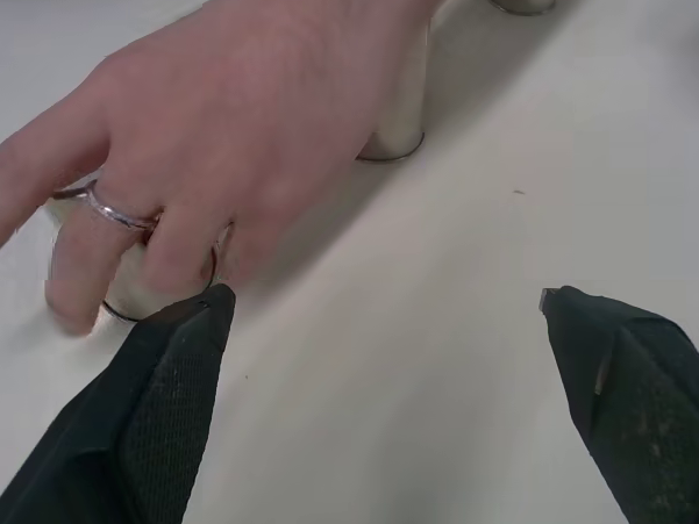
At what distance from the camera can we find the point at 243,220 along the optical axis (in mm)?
161

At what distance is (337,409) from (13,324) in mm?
161

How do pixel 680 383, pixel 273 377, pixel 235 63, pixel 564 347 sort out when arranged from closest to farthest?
pixel 680 383
pixel 564 347
pixel 235 63
pixel 273 377

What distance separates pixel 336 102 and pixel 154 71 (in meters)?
0.060

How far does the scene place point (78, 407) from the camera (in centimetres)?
6.2

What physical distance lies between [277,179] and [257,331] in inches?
3.33

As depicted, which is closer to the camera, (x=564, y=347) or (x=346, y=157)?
(x=564, y=347)

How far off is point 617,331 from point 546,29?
37.4cm

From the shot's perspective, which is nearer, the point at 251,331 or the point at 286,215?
the point at 286,215

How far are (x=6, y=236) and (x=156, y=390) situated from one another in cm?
12.8

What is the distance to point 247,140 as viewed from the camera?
0.148 meters

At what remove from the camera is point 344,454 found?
17.9 cm

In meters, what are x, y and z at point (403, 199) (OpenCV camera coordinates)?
(0.030, -0.036, 0.262)

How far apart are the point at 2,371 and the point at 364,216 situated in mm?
187

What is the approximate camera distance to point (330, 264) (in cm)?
23.6

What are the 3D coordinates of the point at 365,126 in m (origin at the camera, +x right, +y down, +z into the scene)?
(0.006, -0.052, 0.174)

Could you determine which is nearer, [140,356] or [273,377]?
[140,356]

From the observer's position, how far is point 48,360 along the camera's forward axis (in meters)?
0.207

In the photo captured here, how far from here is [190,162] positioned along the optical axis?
145 millimetres

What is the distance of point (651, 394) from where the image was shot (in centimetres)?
6.6

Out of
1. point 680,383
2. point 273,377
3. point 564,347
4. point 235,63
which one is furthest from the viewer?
point 273,377

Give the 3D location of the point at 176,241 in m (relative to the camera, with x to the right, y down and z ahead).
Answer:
(-0.056, -0.007, 0.149)

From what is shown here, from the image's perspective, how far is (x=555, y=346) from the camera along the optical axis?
96mm
